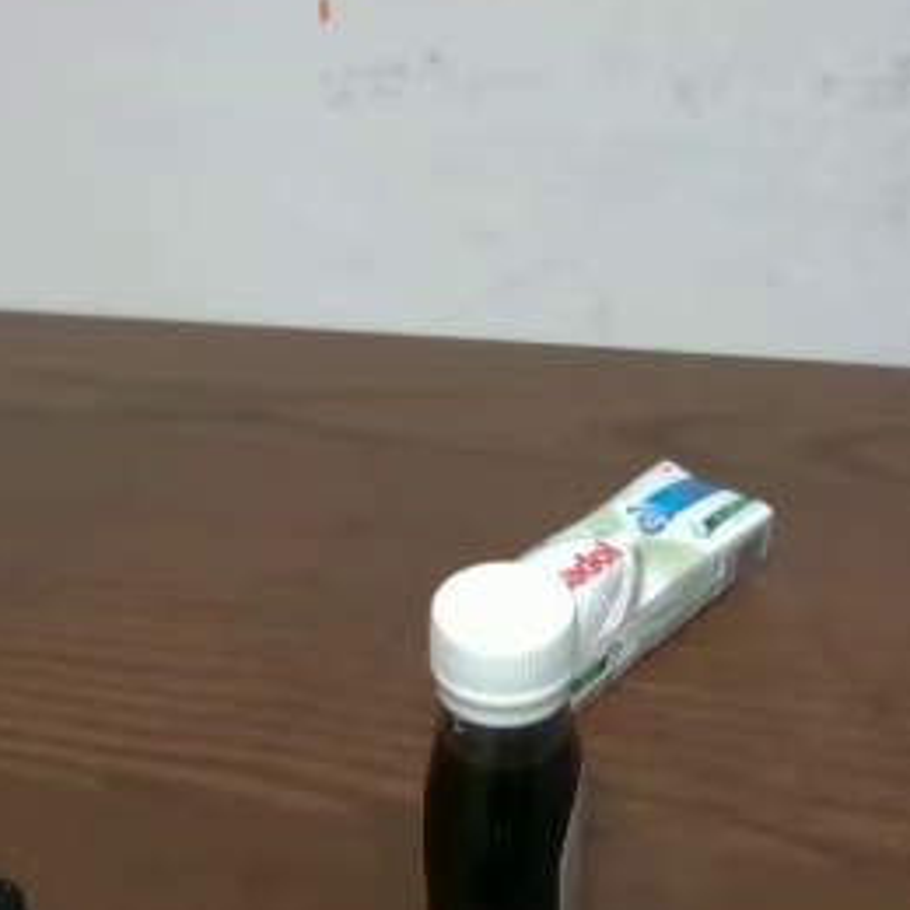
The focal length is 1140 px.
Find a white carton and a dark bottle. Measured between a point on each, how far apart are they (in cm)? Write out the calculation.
White carton: pixel (656, 554), depth ≈ 40.0 cm
Dark bottle: pixel (509, 747), depth ≈ 23.4 cm
Gap across the image ≈ 5.8 cm
Depth gap = 40.0 - 23.4 = 16.6 cm
Straight-line distance = sqrt(gap across the image^2 + depth gap^2) = sqrt(5.8^2 + 16.6^2) = 17.6 cm
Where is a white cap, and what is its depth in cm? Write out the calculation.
Location: (509, 635)
Opposite edges: (504, 565), (504, 726)
Size in the image = 726 - 565 = 161 px
Actual size ≈ 3.3 cm
Depth = focal length * actual size / size in the image = 1140 * 3.3 / 161 = 23.4 cm
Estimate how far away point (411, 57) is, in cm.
55.5
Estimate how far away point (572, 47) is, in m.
0.543
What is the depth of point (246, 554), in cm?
44.4
